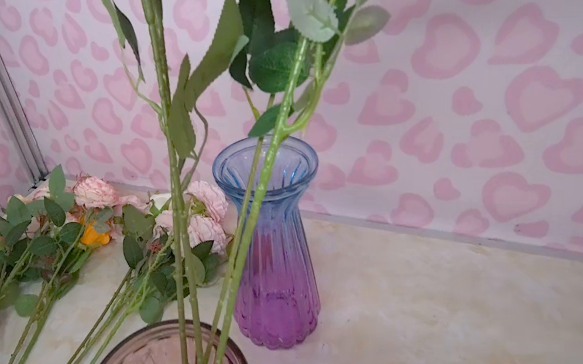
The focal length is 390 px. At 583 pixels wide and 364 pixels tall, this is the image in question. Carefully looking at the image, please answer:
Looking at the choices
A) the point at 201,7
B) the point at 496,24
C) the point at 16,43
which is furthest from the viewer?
the point at 16,43

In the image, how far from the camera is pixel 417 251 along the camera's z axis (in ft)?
1.958

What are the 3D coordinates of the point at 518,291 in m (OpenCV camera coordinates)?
(0.264, 0.125, 0.545)

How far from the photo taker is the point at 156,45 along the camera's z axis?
202 mm

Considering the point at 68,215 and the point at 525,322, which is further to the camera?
the point at 68,215

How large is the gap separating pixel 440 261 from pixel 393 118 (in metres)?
0.191

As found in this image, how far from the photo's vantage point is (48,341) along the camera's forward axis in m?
0.462

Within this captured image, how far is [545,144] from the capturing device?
55.9 cm

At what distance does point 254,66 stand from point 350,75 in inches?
13.37

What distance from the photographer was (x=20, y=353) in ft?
1.464

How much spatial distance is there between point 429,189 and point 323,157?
153mm

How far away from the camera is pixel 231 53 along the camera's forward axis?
0.708 ft

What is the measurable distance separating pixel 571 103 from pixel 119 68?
0.625m

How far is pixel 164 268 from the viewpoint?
54.2 cm

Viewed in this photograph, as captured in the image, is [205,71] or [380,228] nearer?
[205,71]

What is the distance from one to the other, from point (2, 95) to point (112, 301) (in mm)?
523

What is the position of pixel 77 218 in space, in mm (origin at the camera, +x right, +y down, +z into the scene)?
(-361, 58, 601)

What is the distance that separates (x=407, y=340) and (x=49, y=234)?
53.9 cm

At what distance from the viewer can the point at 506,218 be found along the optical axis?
0.620 metres

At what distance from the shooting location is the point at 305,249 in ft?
1.396

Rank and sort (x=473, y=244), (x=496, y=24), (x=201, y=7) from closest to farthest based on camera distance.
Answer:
(x=496, y=24) → (x=201, y=7) → (x=473, y=244)

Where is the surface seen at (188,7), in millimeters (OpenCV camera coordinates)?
(-155, -241, 566)

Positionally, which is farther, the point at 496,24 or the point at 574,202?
the point at 574,202
